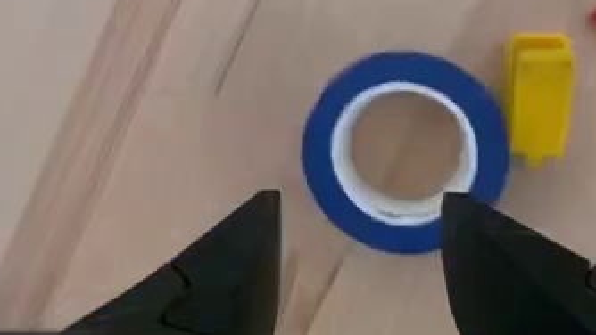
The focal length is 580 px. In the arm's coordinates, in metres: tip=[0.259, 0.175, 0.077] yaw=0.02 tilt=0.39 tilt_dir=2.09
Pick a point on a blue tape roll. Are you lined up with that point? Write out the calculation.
Blue tape roll: pixel (395, 225)
Where the gripper would land: (396, 171)
Offset right in the picture ≈ 0.002 m
Offset up in the picture ≈ -0.013 m
Picture right, in the arm's axes = (cos(yaw), sin(yaw)) = (cos(0.02), sin(0.02)) = (1.000, 0.020)
Picture up, in the arm's axes = (-sin(yaw), cos(yaw)) = (-0.020, 1.000)
Move = offset right * picture right + offset up * picture up = 0.002 * (1.000, 0.020) + (-0.013) * (-0.020, 1.000) = (0.002, -0.013) m
Goal = tip + move = (0.259, 0.175) + (0.002, -0.013) = (0.261, 0.162) m
Length of the move = sqrt(0.002^2 + (-0.013)^2) = 0.013 m
Lined up (within 0.02 m)? 0.013 < 0.02, so yes
